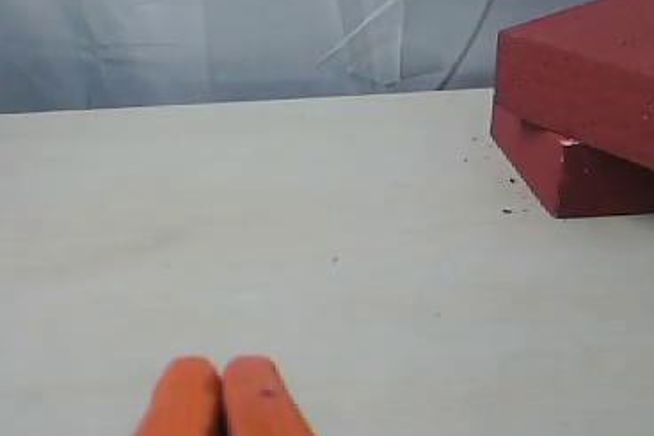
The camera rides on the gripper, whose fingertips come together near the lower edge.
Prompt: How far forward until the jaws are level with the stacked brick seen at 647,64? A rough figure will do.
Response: 359 millimetres

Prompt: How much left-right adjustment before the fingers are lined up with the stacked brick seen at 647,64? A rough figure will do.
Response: 228 millimetres to the right

